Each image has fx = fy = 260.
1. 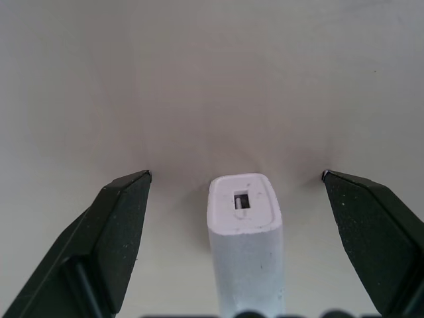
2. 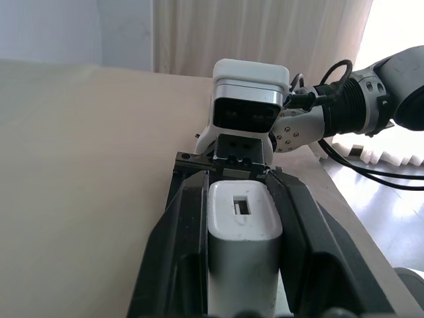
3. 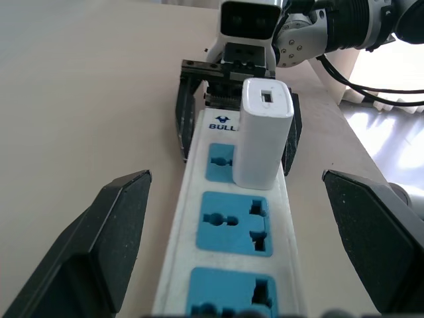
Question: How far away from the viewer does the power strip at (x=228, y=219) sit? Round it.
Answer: 0.13 m

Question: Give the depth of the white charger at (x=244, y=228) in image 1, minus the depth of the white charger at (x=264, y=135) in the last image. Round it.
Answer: -0.04 m

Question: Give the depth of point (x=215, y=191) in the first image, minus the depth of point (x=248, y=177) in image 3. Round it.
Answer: -0.05 m

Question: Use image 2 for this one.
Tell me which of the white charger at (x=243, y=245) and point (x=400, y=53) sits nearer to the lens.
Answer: the white charger at (x=243, y=245)

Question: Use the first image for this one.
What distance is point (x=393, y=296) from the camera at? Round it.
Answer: 0.07 m

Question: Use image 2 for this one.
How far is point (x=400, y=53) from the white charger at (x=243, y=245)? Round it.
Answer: 0.29 m

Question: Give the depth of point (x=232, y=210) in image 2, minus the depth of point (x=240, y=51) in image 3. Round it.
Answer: -0.14 m

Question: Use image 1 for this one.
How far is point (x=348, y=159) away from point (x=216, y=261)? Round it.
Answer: 0.06 m

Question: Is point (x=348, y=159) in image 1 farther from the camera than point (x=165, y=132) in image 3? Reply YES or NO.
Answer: NO

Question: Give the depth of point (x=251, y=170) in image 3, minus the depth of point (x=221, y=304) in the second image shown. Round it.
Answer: 0.06 m

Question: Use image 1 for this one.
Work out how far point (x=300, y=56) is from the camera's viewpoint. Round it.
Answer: 0.09 m

